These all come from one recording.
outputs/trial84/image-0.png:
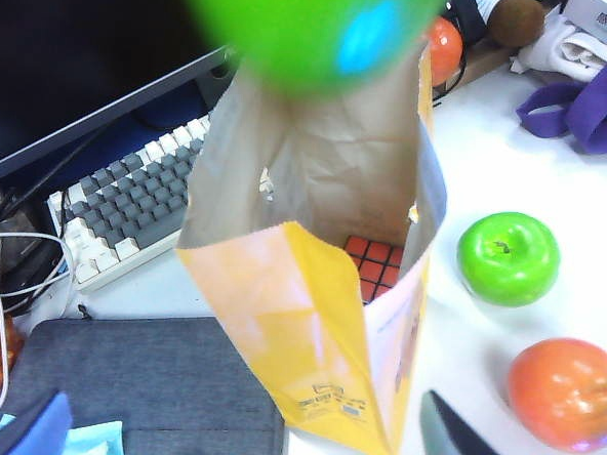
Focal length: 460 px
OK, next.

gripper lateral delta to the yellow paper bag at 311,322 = Right 0.019 metres.
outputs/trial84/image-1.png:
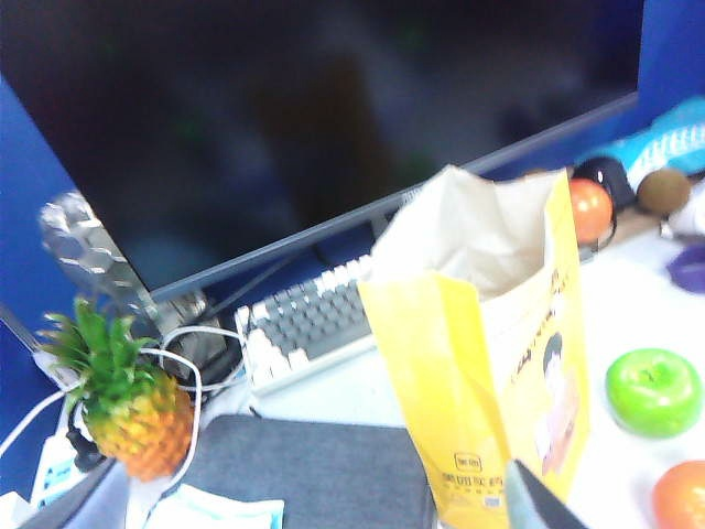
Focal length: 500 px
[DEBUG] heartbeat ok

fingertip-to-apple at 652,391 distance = 0.433 metres.
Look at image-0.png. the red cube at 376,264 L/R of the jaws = Right.
